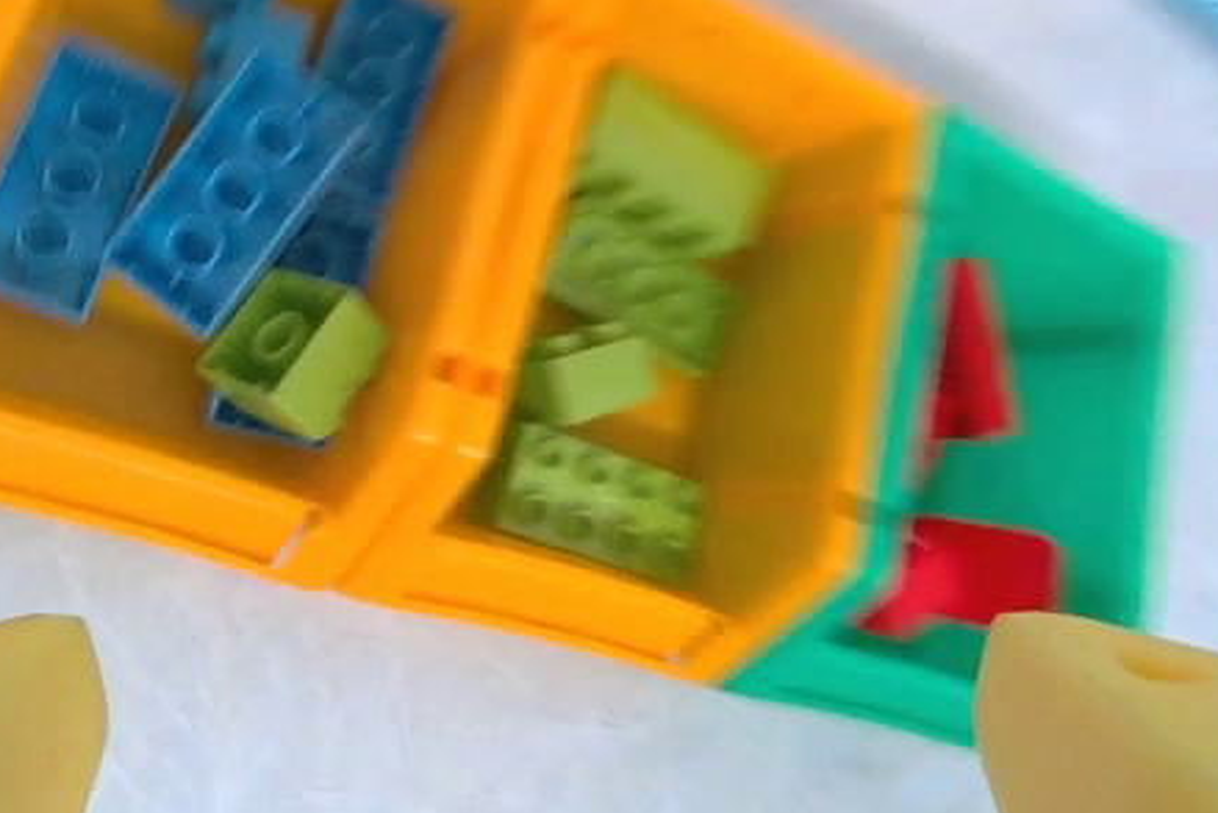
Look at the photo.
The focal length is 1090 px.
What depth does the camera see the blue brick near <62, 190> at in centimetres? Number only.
26.5
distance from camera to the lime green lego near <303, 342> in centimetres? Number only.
25.5
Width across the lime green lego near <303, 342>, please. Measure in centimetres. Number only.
3.4
